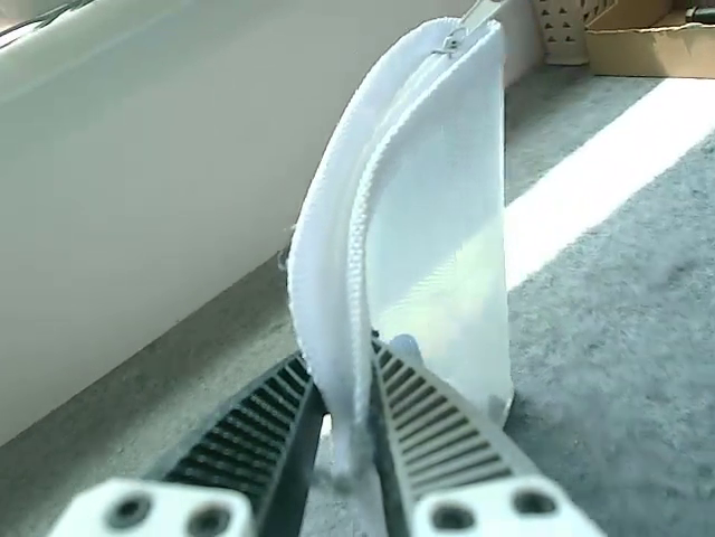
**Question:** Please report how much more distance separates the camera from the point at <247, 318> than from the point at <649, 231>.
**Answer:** 117 millimetres

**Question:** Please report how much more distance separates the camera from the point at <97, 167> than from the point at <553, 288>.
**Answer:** 88 millimetres

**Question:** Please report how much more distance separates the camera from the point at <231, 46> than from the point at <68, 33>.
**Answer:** 69 millimetres

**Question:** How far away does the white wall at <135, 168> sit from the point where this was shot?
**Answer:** 436 millimetres

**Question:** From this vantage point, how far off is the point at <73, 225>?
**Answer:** 433 millimetres

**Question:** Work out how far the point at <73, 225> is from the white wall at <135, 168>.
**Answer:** 72 millimetres

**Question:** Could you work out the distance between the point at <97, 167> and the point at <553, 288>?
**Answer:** 371 millimetres

